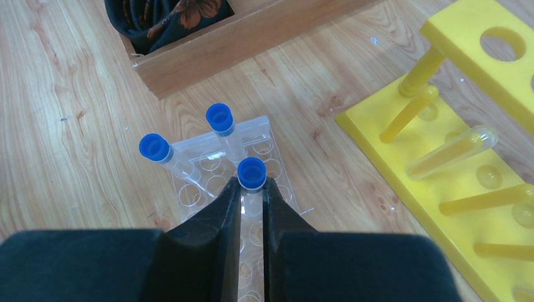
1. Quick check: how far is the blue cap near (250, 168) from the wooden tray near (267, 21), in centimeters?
~15.3 centimeters
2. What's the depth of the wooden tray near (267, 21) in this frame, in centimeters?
~22.2 centimeters
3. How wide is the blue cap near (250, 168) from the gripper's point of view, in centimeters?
~1.2 centimeters
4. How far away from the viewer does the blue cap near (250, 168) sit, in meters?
~0.120 meters
